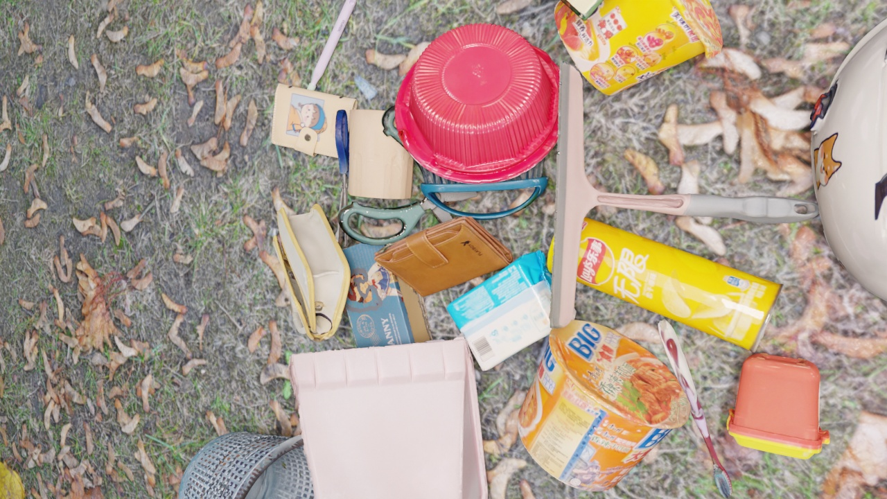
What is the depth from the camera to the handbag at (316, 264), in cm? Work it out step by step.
Opposite edges: (282, 207), (324, 339)
True size parallel to the image plane ≈ 18.2 cm
Size in the image = √((324 − 282)² + (339 − 207)²) = 139 px
Focal length ≈ 640 px
Distance = focal length × true size / size in the image = 640 × 18.2 / 139 = 83.8 cm
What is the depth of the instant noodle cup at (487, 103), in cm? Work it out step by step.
Opposite edges: (395, 103), (557, 103)
True size parallel to the image plane ≈ 17.4 cm
Size in the image = 557 − 395 = 162 px
Distance = focal length × true size / size in the image = 640 × 17.4 / 162 = 68.7 cm
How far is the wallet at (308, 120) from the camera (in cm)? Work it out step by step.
Opposite edges: (275, 90), (356, 107)
True size parallel to the image plane ≈ 11.2 cm
Size in the image = √((356 − 275)² + (107 − 90)²) = 83 px
Distance = focal length × true size / size in the image = 640 × 11.2 / 83 = 86.4 cm
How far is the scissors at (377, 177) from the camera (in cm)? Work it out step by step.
Opposite edges: (392, 107), (392, 243)
True size parallel to the image plane ≈ 16.0 cm
Size in the image = 243 − 107 = 136 px
Distance = focal length × true size / size in the image = 640 × 16.0 / 136 = 75.3 cm
